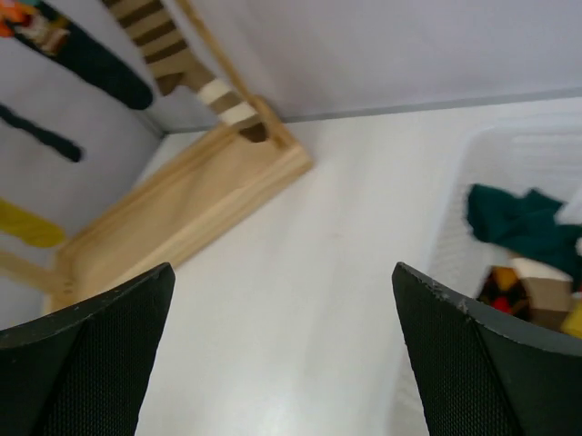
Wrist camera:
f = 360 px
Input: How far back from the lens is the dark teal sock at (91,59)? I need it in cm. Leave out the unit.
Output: 59
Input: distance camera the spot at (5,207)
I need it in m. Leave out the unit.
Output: 0.59
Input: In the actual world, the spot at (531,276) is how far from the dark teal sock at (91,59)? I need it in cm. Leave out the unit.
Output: 69
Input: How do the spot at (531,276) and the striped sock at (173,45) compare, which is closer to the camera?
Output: spot at (531,276)
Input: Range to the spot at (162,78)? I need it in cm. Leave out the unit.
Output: 47
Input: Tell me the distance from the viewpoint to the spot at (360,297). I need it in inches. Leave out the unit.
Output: 17
